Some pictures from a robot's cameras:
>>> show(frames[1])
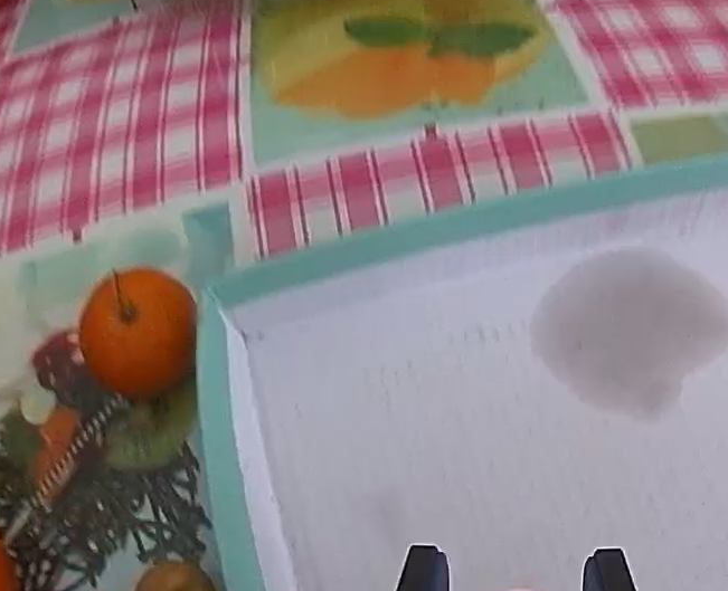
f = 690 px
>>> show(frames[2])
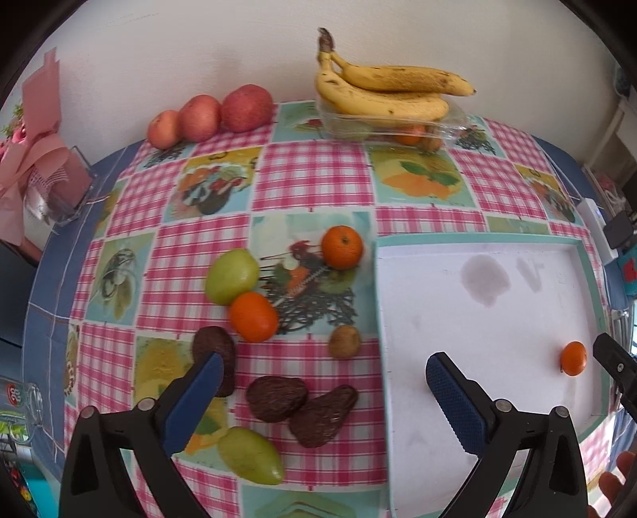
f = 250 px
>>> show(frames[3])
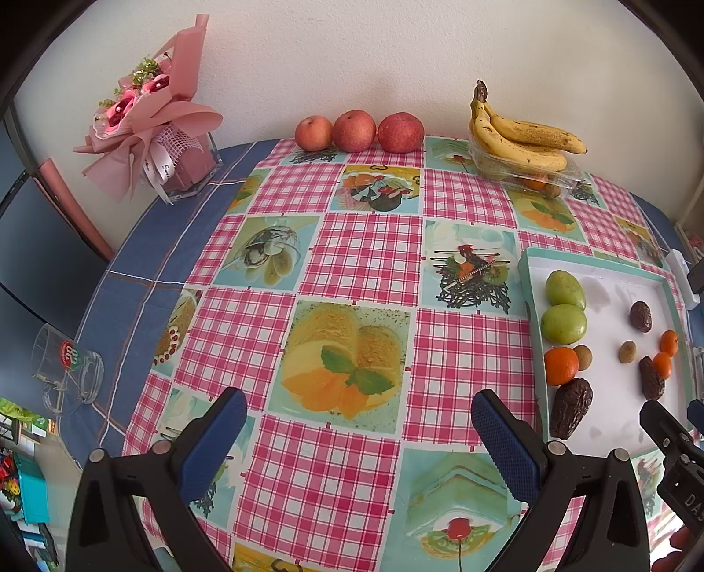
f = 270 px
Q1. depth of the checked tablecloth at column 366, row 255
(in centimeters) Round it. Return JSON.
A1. {"answer_cm": 30}

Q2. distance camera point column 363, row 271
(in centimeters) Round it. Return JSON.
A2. {"answer_cm": 29}

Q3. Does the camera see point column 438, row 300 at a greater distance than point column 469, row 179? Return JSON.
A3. {"answer": false}

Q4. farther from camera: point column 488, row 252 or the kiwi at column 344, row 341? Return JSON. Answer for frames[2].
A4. {"answer": "point column 488, row 252"}

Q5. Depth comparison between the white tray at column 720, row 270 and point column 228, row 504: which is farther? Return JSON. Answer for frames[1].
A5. {"answer": "white tray at column 720, row 270"}

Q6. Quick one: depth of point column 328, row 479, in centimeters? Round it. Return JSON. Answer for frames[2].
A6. {"answer_cm": 15}

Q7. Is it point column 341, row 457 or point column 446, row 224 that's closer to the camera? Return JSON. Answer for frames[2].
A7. {"answer": "point column 341, row 457"}

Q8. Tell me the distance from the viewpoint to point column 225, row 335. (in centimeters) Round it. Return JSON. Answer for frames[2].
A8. {"answer_cm": 17}

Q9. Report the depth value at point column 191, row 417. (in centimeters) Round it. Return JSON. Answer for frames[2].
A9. {"answer_cm": 7}

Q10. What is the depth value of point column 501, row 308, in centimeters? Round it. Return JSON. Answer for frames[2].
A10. {"answer_cm": 19}

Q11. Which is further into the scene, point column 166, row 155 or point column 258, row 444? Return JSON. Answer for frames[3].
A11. {"answer": "point column 166, row 155"}

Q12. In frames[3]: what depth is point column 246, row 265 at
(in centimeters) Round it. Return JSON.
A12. {"answer_cm": 31}

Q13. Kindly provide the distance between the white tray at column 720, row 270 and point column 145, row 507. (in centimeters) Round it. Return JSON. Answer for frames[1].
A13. {"answer_cm": 19}

